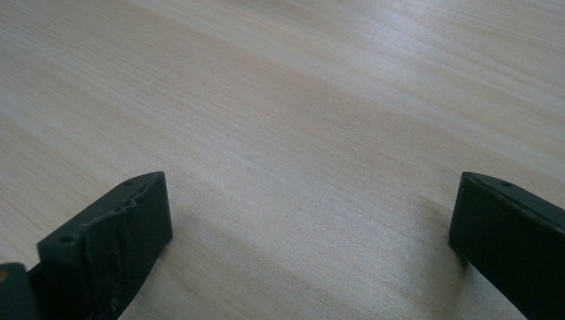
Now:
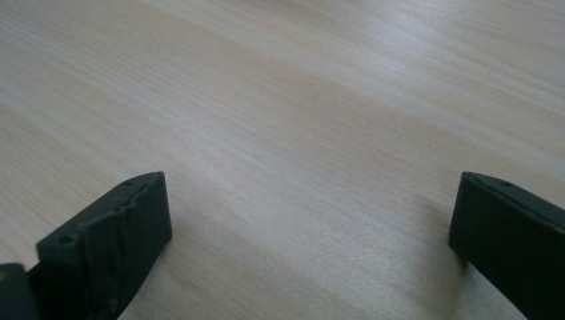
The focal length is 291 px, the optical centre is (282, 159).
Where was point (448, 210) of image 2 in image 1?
[441, 208]
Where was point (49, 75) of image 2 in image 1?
[40, 79]
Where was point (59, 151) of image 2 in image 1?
[50, 155]
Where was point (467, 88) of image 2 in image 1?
[458, 86]
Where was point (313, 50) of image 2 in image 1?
[305, 50]
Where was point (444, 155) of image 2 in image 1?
[436, 153]
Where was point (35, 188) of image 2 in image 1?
[26, 193]
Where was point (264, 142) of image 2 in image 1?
[256, 142]
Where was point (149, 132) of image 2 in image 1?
[141, 135]
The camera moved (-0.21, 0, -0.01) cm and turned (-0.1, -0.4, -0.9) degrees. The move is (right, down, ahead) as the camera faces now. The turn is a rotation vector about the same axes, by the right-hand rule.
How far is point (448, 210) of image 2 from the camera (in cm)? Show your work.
In image 1: (441, 208)
Lens distortion: small
Corrected for the turn = (441, 208) rotated by (0.1, 0.4, 0.9) degrees = (443, 210)
Parallax in x = 443 − 448 = -5 px, too small to triangulate
Depth by eye ≈ 10.5 cm
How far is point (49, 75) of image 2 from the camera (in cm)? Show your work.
In image 1: (40, 79)
Lens distortion: small
Corrected for the turn = (40, 79) rotated by (0.1, 0.4, 0.9) degrees = (45, 75)
Parallax in x = 45 − 49 = -4 px, too small to triangulate
Depth by eye ≈ 13.3 cm
